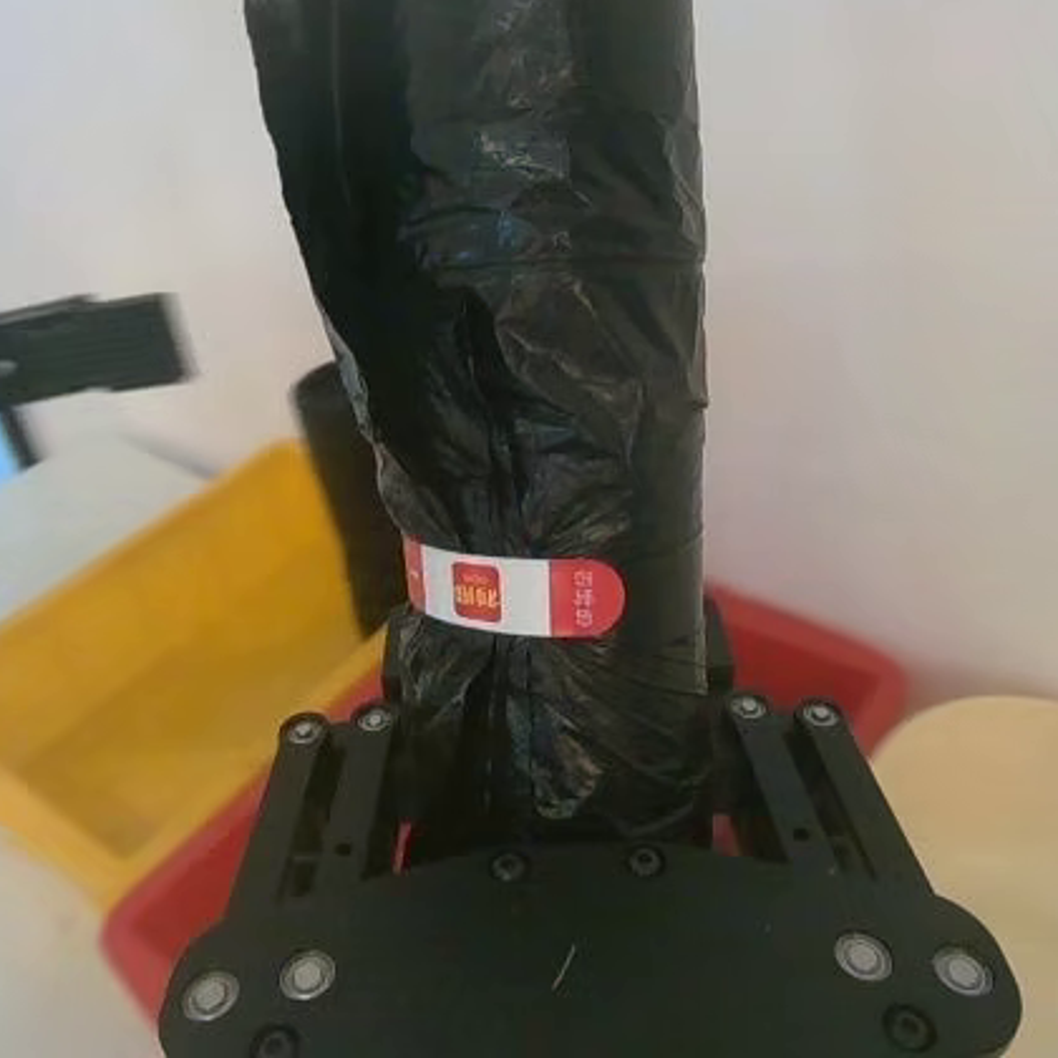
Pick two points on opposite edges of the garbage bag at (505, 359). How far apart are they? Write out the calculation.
Real span ≈ 4.8 cm
Edges: (343, 373), (702, 343)
Span in pixels = sqrt((702 - 343)^2 + (373 - 343)^2) = 360 px
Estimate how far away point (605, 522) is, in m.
0.128
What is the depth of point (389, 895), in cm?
11.3
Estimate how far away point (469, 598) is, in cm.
13.4
